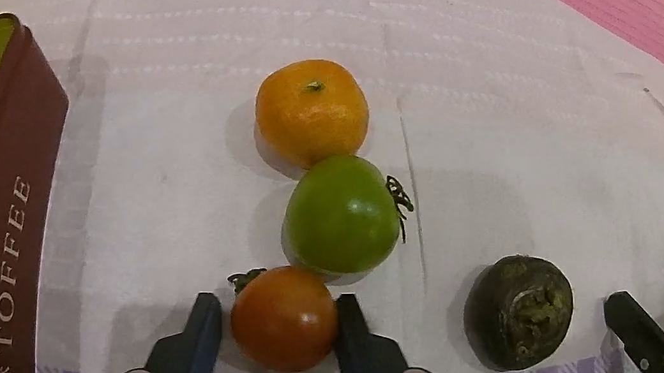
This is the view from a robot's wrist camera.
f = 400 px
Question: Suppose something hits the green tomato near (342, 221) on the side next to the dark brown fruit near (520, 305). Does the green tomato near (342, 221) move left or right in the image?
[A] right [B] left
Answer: B

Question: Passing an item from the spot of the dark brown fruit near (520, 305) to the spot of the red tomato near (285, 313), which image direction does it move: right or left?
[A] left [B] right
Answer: A

